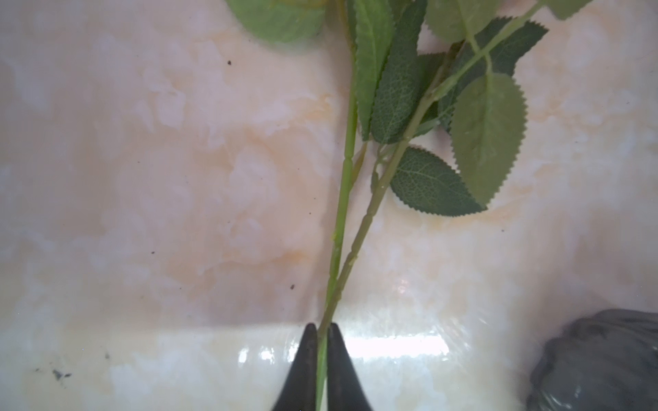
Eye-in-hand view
Operator: farther from camera: the surface at (443, 309) or the leaves at (487, 135)?
Robot: the surface at (443, 309)
Operator: farther from camera: the surface at (479, 163) or the surface at (400, 290)?
Robot: the surface at (400, 290)
Operator: Depth reading at the surface at (87, 115) in mm?
Robot: ~112 mm
Operator: please estimate depth for the surface at (127, 187)
Use mm.
Robot: ~114 mm
Operator: Depth of the surface at (143, 124) from the viewer in mm?
Robot: ~113 mm
Operator: please estimate depth for the surface at (289, 279)
Use mm.
Robot: ~119 mm
